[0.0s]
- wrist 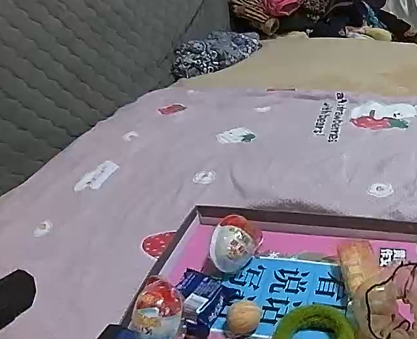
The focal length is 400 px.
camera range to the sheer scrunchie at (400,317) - 0.304 m.
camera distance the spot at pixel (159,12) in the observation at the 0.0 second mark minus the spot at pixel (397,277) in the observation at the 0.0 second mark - 0.993 m.
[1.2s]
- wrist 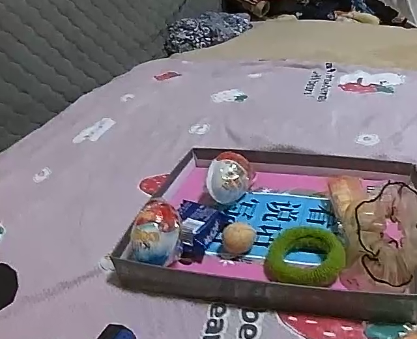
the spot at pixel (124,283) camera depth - 0.401 m.
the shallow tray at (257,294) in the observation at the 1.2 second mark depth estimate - 0.341 m.
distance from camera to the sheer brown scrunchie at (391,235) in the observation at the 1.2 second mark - 0.341 m.
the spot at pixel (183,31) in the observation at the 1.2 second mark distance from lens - 1.370 m.
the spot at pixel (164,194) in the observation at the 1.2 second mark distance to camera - 0.503 m.
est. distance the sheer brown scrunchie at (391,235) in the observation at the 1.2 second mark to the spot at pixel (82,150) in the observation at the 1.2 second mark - 0.520 m.
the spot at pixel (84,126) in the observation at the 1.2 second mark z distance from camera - 0.762 m.
